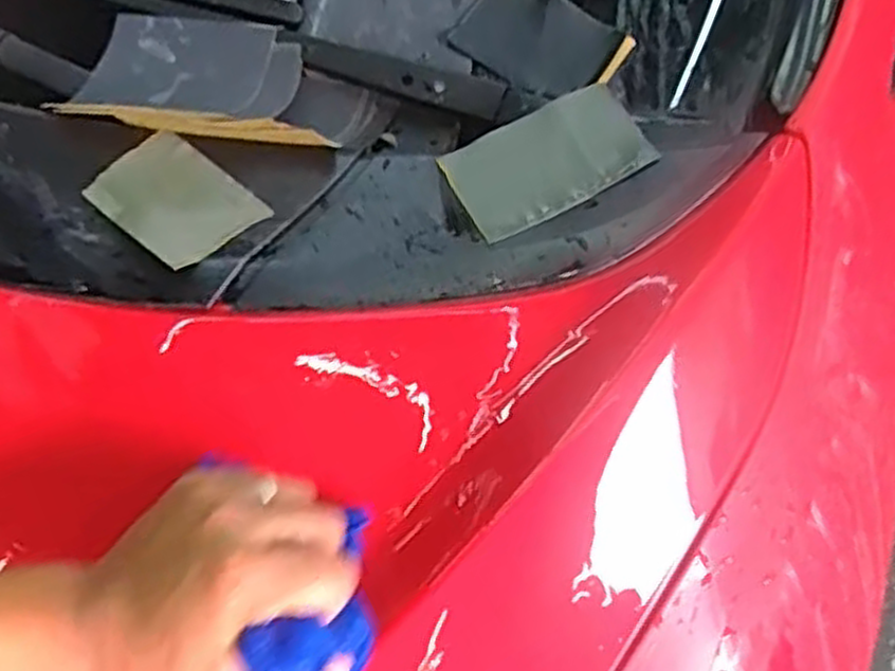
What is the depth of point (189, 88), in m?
0.569
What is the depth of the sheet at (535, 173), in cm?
50.9
